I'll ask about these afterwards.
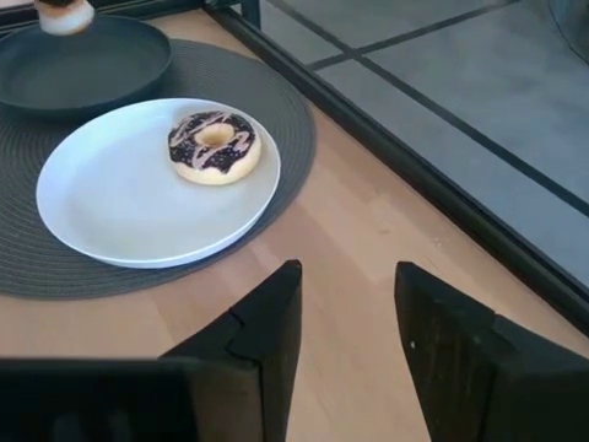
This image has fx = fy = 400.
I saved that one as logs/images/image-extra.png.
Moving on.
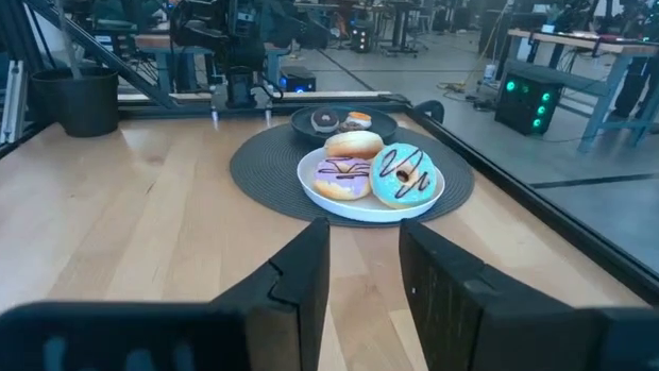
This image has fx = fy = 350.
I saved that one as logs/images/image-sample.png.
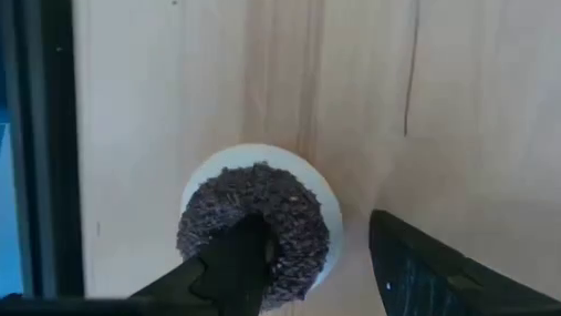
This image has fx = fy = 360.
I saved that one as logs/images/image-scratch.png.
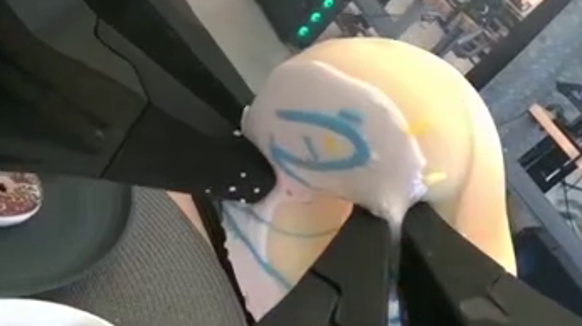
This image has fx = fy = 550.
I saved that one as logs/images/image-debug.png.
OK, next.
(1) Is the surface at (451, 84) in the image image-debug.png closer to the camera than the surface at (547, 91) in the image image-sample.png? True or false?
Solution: true
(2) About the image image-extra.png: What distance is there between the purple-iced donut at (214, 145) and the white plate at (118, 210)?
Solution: 9 cm
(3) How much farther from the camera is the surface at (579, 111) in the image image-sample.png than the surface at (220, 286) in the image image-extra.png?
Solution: 311 cm
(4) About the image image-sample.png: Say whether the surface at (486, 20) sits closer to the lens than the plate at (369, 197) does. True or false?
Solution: false
